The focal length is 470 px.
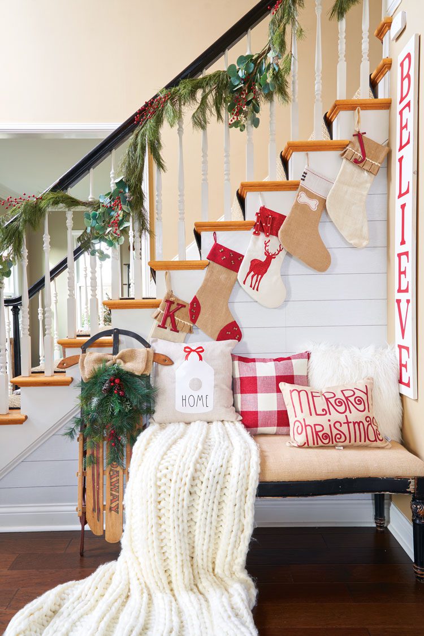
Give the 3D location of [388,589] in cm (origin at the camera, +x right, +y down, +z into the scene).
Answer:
(64, 98, 169)

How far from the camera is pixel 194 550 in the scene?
5.19ft

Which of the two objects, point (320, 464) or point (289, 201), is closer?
point (320, 464)

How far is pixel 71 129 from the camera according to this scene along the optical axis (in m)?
3.58

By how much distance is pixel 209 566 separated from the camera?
1.58 meters

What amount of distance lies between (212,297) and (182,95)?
929 millimetres

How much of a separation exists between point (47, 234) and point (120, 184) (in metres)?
0.44

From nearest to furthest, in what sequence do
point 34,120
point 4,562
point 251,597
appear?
1. point 251,597
2. point 4,562
3. point 34,120

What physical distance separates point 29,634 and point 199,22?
12.6 feet

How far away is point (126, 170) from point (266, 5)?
100 cm

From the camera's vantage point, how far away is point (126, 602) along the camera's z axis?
5.00 ft

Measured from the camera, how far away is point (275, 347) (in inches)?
86.4

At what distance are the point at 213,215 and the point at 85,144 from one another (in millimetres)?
1897

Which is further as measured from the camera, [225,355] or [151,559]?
[225,355]

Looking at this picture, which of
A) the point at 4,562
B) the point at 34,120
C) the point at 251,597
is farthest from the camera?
the point at 34,120

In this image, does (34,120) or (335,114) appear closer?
(335,114)

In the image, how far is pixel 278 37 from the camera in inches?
80.6

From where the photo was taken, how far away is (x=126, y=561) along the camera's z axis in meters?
1.64

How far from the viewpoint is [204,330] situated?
2160mm

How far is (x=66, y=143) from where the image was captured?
15.1 ft

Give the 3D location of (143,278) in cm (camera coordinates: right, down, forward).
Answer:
(-41, -24, 285)

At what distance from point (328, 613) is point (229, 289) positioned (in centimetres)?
131

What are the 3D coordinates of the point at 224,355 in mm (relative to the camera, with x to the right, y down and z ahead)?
(56, 165, 2053)
